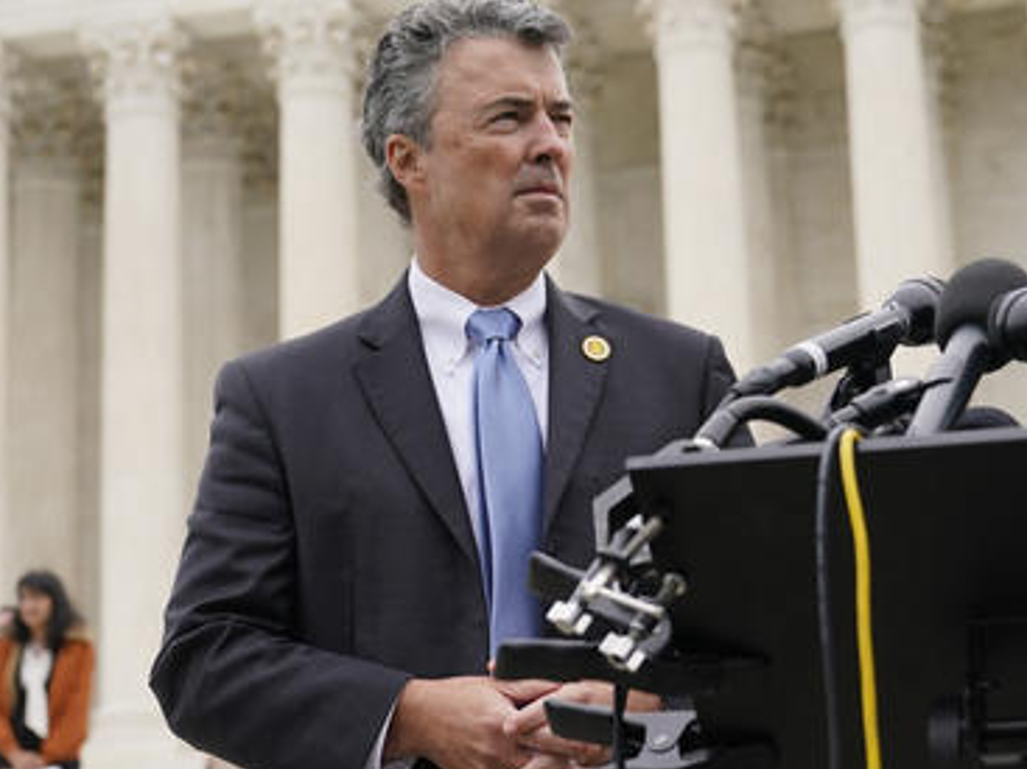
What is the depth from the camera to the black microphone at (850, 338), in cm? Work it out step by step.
Edges: (736, 397), (941, 281)
Actual size across the line of sight ≈ 38.2 cm
Apparent size = sqrt((941 - 736)^2 + (397 - 281)^2) = 236 px
Focal length ≈ 2110 px
Distance from the camera = focal length * actual size / apparent size = 2110 * 38.2 / 236 = 341.5 cm
